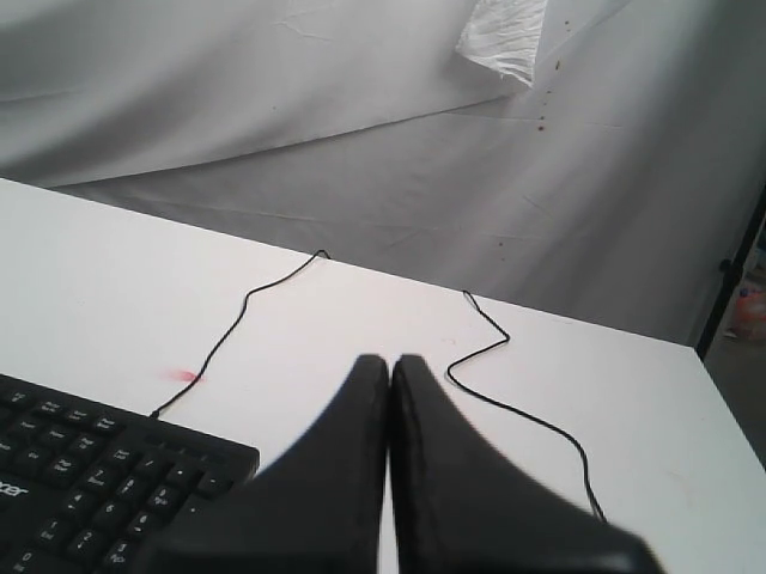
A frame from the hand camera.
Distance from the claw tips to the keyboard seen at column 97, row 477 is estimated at 10.9 inches.
